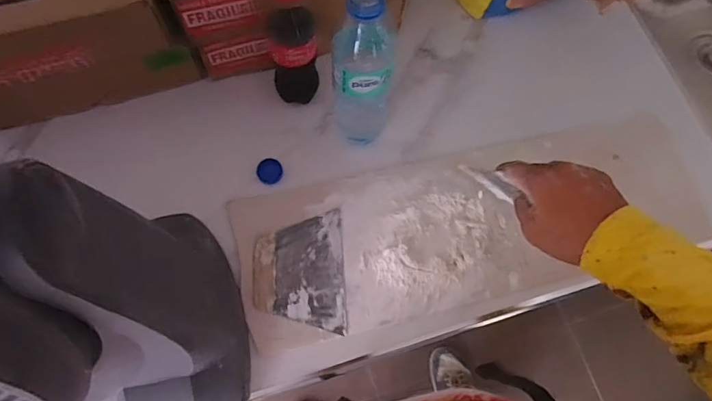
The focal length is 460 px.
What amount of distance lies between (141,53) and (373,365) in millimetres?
1128

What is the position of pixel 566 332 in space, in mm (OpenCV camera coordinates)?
(646, 405, 1401)

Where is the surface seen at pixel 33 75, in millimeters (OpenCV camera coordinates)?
(-364, -141, 521)

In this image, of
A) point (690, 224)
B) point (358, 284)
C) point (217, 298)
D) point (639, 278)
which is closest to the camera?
point (639, 278)

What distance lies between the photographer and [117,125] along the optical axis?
0.64m

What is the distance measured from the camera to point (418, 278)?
52.6cm

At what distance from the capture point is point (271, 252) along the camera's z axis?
0.54 meters

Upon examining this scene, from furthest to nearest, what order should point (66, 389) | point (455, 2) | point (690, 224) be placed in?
point (455, 2) > point (690, 224) > point (66, 389)

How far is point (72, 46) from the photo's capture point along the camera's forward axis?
20.38 inches

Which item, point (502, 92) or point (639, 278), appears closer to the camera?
point (639, 278)

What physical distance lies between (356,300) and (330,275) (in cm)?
4.2

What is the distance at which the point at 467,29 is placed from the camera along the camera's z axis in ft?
2.19

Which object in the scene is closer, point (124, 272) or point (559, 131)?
point (124, 272)

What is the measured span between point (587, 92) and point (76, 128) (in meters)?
0.70

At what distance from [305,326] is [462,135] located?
315mm

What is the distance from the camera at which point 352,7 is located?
0.39 m

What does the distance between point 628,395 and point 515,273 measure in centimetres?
108.1

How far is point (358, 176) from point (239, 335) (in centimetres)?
23.4

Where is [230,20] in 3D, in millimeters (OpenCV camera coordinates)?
(-146, -209, 534)

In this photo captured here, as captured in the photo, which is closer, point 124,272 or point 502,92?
point 124,272

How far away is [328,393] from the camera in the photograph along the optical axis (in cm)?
137.6

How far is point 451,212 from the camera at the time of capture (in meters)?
0.54

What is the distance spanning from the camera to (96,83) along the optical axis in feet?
1.90
